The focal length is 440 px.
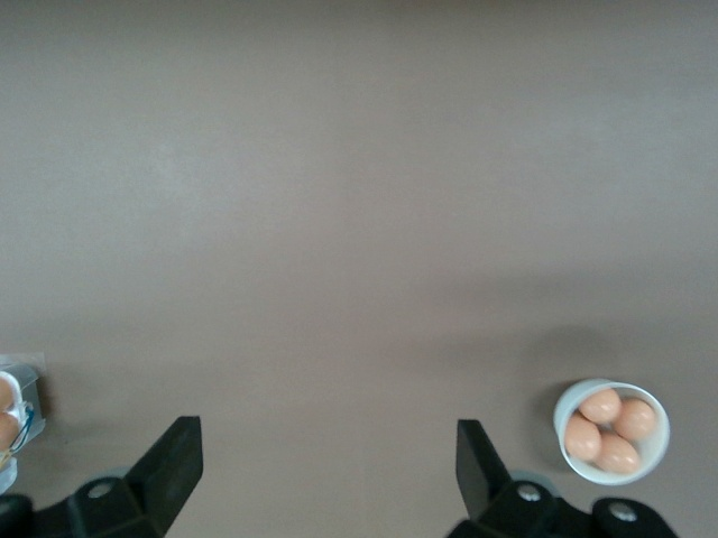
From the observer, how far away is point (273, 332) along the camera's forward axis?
51.3cm

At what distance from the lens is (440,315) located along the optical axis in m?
0.507

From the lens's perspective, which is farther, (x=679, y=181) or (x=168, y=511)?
(x=679, y=181)

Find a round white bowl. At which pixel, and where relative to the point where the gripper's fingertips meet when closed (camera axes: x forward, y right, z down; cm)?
[559,425], offset (32.5, 23.5, 11.6)

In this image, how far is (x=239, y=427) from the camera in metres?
0.529

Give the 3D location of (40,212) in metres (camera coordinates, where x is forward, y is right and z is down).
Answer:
(0.498, -0.372, -0.068)

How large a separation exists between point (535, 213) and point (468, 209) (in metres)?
0.077

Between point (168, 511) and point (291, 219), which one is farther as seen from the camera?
point (291, 219)

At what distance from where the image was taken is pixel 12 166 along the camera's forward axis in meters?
0.492

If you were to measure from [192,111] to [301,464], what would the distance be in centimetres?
43.6

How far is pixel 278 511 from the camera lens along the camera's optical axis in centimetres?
54.3

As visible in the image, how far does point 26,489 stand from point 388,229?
1.832 ft

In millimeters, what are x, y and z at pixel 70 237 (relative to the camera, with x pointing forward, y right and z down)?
(501, -340, -39)

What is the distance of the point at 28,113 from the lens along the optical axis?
0.484 metres

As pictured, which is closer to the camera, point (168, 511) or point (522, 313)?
point (168, 511)

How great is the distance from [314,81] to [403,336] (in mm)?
305

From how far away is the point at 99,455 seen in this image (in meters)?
0.536

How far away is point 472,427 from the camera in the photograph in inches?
5.44
